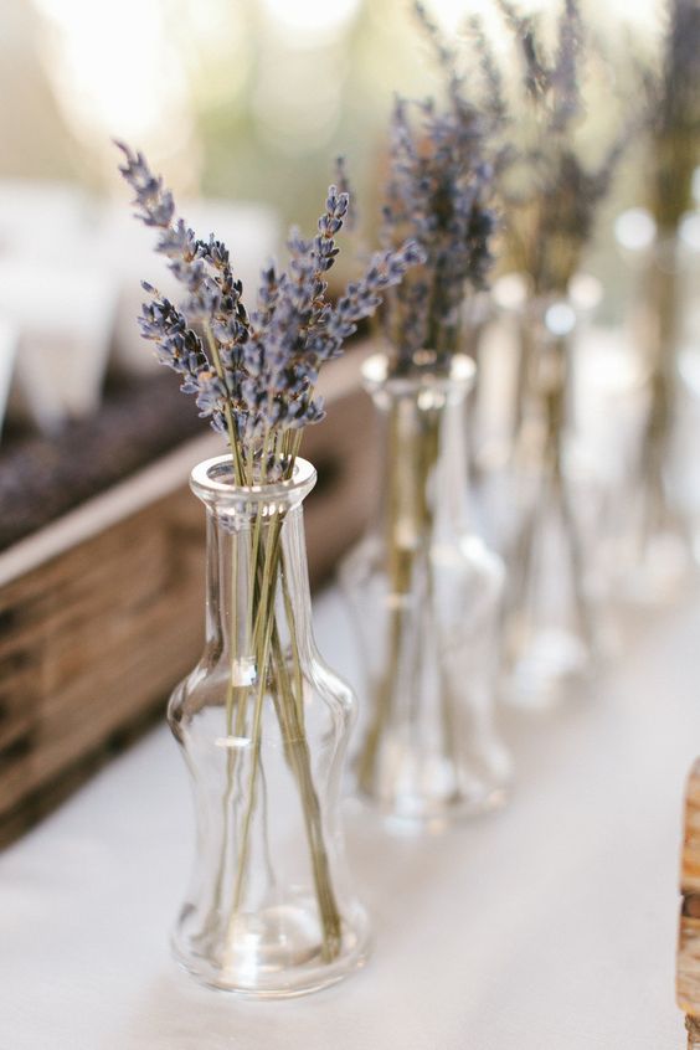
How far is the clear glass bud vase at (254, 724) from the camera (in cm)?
67.2
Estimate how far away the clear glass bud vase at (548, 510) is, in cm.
85.6
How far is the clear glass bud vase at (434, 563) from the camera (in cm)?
76.4
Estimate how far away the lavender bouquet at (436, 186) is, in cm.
71.1
